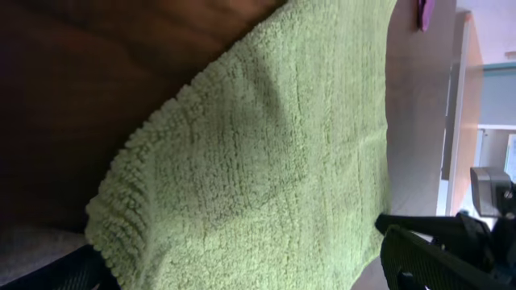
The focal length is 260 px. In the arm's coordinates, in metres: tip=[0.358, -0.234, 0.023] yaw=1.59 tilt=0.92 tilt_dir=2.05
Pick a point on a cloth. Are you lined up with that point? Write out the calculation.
Cloth: pixel (240, 200)
Spot straight below the gripper: (202, 216)
Error right in the image ≈ 0.023 m
Error up in the image ≈ 0.002 m
Image right, in the arm's axes = (cos(yaw), sin(yaw)) = (cos(1.59), sin(1.59)) = (-0.019, 1.000)
Image up, in the arm's axes = (-sin(yaw), cos(yaw)) = (-1.000, -0.019)
Move = error right * image right + error up * image up = 0.023 * (-0.019, 1.000) + 0.002 * (-1.000, -0.019) = (-0.002, 0.023) m
Target = tip + move = (0.358, -0.234) + (-0.002, 0.023) = (0.356, -0.211) m
Distance to move = sqrt((-0.002)^2 + 0.023^2) = 0.023 m
Lined up (within 0.02 m)? 0.023 >= 0.02, so no
